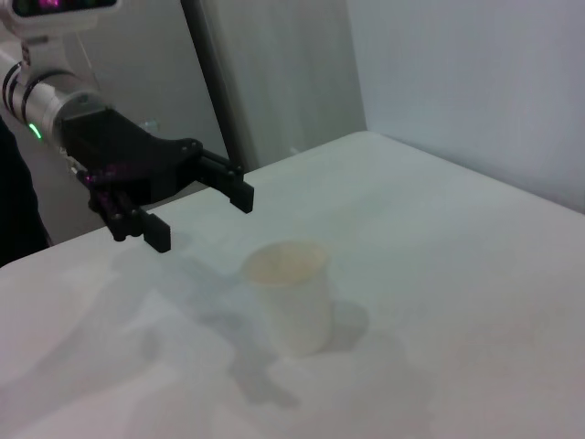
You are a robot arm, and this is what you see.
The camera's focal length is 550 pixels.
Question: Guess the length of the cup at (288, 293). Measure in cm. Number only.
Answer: 10.3

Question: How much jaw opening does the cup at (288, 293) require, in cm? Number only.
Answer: 6.0

